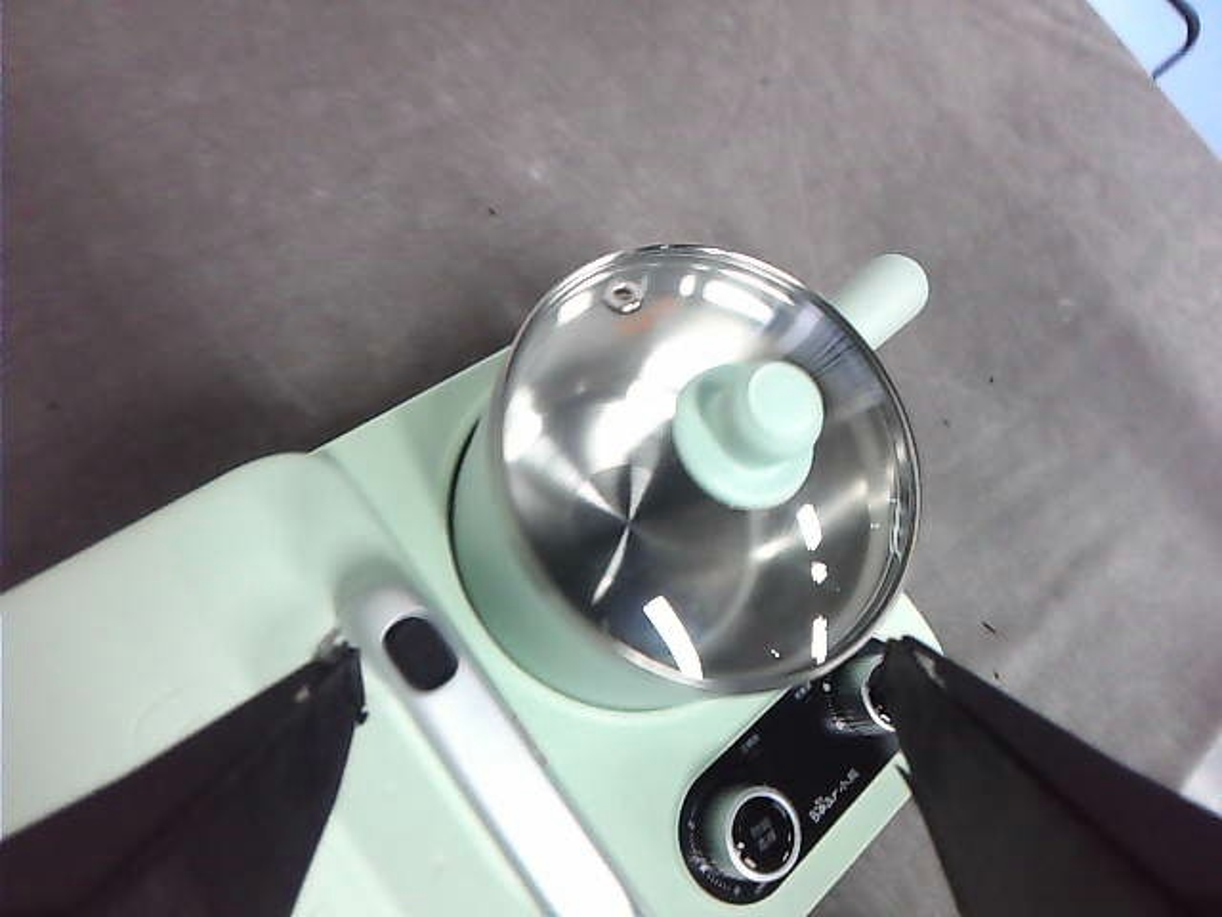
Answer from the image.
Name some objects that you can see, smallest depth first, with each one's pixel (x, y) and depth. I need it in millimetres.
mint green electric cooker: [617, 591], 271 mm
green pot with lid: [688, 472], 272 mm

